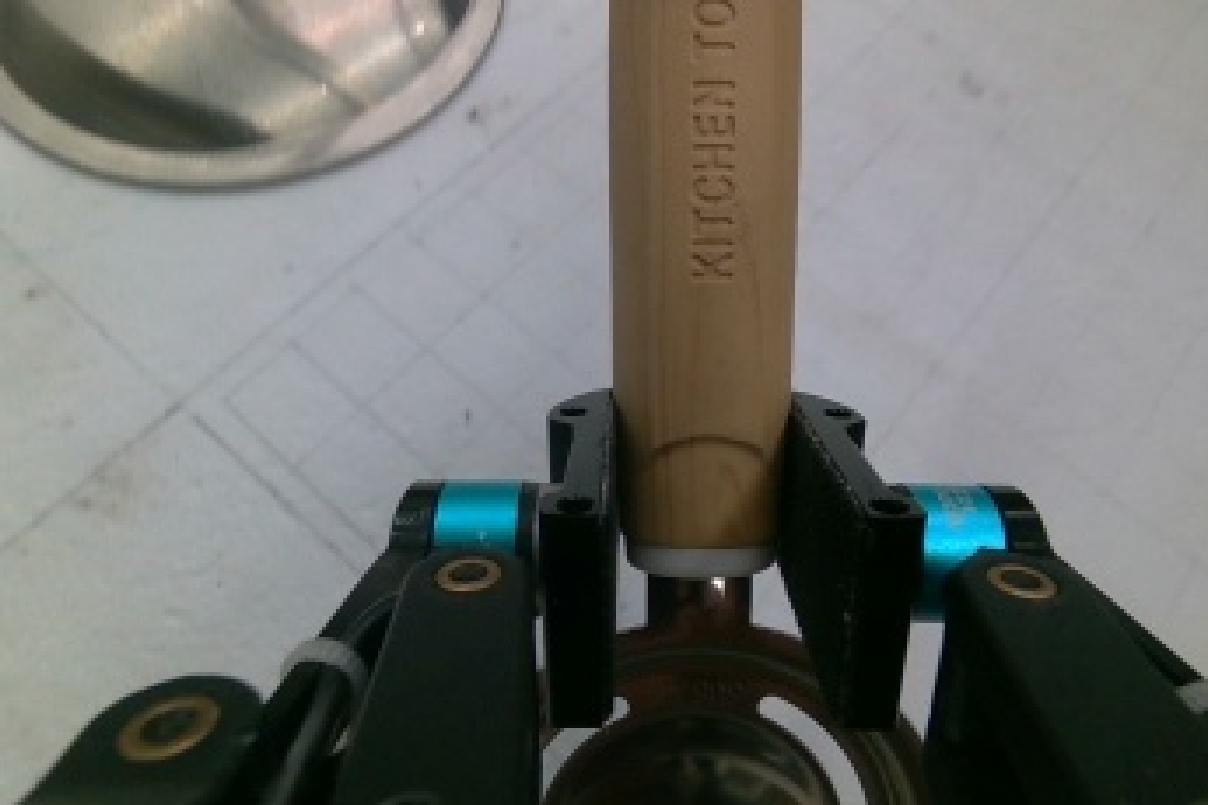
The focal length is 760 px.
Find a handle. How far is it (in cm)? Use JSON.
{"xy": [705, 54], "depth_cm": 8.5}
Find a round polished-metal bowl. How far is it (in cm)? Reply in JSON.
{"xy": [169, 92], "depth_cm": 19.6}
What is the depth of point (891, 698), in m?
0.07
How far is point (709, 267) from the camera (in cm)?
8.3
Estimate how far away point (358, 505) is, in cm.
16.3
